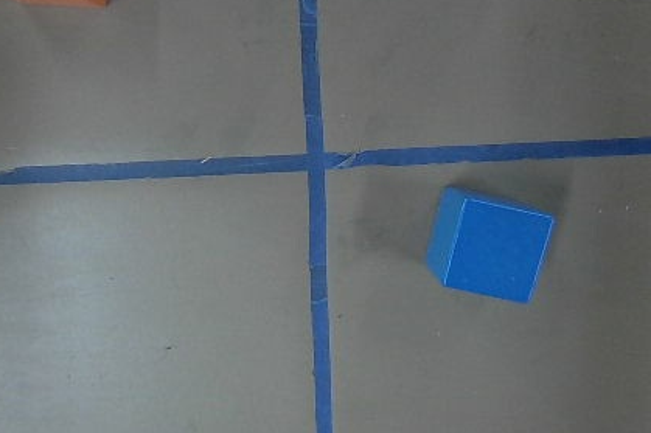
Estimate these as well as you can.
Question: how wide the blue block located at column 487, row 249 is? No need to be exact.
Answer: It's about 6cm across.

